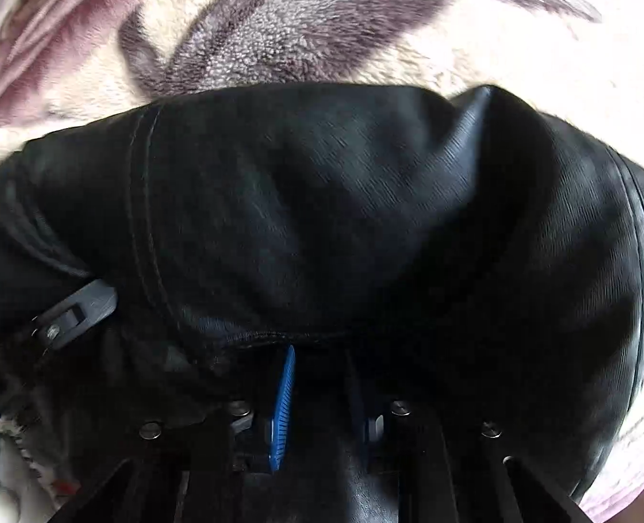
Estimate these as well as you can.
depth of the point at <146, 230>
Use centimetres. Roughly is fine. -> I'd say 10 centimetres.
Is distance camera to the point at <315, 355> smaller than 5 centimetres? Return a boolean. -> False
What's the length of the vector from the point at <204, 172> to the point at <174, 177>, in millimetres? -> I'd say 12 millimetres.
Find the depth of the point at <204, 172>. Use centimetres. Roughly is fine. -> Its depth is about 9 centimetres.
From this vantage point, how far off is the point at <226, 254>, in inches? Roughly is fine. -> The camera is 4 inches from the point at <226, 254>.
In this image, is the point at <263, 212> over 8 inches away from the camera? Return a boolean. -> False
